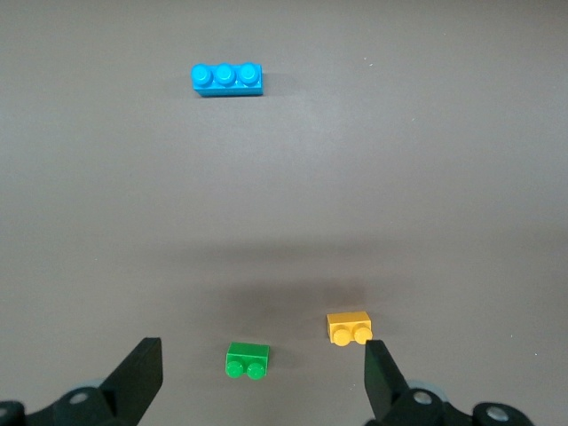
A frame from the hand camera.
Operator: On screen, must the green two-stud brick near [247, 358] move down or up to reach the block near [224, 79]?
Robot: up
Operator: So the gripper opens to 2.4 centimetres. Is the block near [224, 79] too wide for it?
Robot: yes
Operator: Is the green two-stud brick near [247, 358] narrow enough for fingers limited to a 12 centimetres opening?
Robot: yes
